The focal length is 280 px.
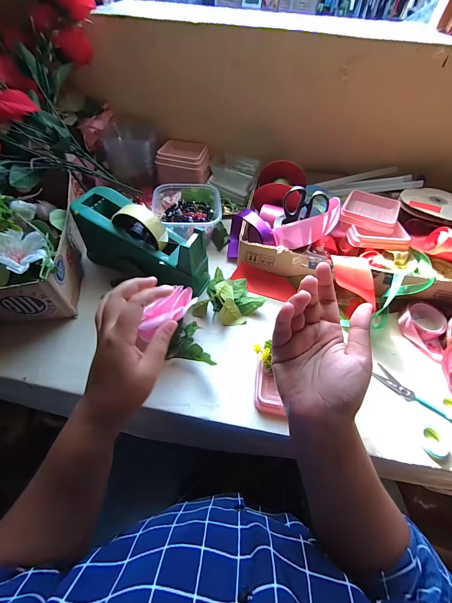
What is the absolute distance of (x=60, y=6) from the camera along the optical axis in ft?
1.36

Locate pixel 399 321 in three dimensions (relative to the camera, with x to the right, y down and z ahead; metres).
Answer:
(0.268, 0.031, 0.427)

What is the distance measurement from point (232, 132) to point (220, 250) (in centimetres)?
25.5

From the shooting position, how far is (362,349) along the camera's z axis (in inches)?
9.61

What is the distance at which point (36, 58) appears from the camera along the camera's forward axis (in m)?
0.43

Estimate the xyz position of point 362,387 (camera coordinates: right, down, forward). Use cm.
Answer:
(11.3, 7.2, 23.0)

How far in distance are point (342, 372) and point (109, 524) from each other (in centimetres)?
33.3

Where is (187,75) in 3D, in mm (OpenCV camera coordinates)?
(-70, -405, 494)

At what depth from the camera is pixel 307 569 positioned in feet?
0.76

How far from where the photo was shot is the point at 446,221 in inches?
17.81

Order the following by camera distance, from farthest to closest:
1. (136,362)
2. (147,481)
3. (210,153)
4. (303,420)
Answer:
(210,153), (147,481), (136,362), (303,420)

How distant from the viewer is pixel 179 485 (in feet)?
1.36

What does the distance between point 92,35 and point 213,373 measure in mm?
596

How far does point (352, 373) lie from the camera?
0.23m

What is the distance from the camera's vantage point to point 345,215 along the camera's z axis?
472mm

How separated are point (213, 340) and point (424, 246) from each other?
15.08 inches

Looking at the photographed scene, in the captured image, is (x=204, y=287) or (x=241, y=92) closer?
(x=204, y=287)

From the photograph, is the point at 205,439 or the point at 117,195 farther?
the point at 117,195

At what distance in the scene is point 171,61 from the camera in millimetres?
484

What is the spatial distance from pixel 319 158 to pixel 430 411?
1.640 ft

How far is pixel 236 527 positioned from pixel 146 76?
688 millimetres

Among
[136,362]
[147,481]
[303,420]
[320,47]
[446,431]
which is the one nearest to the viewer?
[303,420]

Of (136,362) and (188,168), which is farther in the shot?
(188,168)
